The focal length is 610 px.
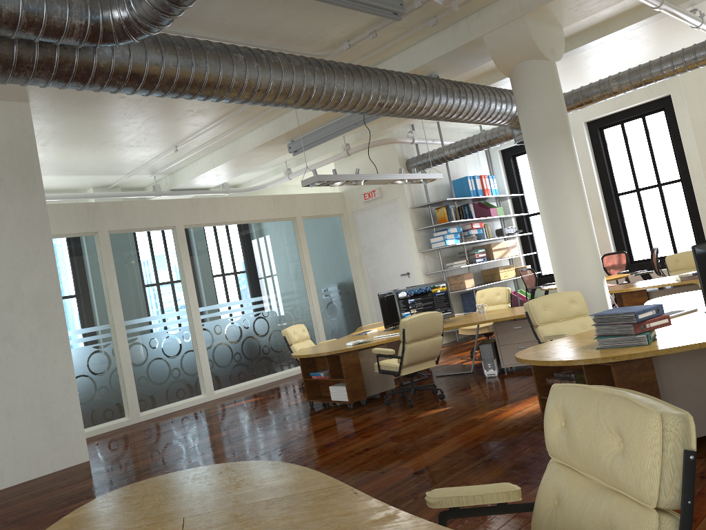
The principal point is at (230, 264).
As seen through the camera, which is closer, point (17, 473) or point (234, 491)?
point (234, 491)

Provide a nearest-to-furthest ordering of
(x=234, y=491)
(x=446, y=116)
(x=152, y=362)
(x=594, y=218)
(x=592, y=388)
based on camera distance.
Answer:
(x=592, y=388) < (x=234, y=491) < (x=446, y=116) < (x=152, y=362) < (x=594, y=218)

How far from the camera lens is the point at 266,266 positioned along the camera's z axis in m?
11.7

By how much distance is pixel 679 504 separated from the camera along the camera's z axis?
1.61 m

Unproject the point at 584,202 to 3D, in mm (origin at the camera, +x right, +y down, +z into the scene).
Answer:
(4124, -728, 7135)

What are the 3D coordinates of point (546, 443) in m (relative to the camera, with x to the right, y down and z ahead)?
(1.11, 0.63, 2.15)

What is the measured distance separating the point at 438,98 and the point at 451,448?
13.9ft

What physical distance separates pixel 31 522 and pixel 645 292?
8.10 metres

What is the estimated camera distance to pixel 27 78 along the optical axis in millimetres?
4334

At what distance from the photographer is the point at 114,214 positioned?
9814 mm

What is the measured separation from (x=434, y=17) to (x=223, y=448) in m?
5.58

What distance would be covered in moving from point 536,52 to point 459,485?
5352mm

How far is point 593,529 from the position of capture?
180 centimetres

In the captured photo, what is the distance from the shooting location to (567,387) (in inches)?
81.9

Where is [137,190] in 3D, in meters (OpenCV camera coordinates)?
(-2.07, -1.65, 13.57)

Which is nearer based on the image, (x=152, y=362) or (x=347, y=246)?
(x=152, y=362)

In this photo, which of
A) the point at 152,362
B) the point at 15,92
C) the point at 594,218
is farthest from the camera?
the point at 594,218

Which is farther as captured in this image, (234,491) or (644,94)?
(644,94)

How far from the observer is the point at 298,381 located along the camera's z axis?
10.7m

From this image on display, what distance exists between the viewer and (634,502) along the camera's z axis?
1.70 metres

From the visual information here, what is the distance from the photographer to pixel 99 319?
9437mm

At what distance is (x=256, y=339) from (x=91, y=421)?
351cm

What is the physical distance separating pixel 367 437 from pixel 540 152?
403cm
